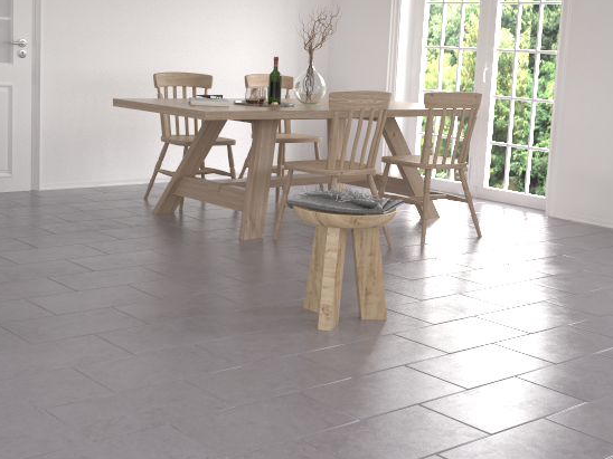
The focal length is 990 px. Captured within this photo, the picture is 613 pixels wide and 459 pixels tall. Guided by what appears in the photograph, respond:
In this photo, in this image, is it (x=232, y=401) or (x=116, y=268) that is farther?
(x=116, y=268)

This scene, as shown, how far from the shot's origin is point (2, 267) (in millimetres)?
4793

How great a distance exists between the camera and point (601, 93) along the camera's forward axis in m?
6.73

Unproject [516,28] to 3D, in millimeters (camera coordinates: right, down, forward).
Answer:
(1583, -1520, 7449)

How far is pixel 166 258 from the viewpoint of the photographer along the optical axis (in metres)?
5.16

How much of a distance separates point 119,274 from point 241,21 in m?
3.85

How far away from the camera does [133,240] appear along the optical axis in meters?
5.57

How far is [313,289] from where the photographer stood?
4269 mm

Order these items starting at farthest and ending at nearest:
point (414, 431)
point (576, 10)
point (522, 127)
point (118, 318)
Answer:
point (522, 127)
point (576, 10)
point (118, 318)
point (414, 431)

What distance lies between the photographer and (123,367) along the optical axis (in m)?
3.44

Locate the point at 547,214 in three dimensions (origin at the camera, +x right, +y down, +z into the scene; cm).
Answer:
(174, -11, 718)

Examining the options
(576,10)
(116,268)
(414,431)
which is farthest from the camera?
(576,10)

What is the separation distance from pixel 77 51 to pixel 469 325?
4177 mm

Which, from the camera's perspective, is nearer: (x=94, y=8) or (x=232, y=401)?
(x=232, y=401)

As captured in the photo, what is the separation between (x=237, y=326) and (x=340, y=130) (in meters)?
3.36

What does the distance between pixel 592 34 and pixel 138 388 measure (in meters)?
4.67

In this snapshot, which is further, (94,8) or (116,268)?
(94,8)

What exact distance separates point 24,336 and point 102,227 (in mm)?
2230

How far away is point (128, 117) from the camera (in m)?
7.56

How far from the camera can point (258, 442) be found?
2861 millimetres

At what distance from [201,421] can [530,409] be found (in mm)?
1067

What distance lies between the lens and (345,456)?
2.80 meters

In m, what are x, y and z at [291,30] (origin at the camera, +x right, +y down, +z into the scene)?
(-0.13, -1.71, 8.45)
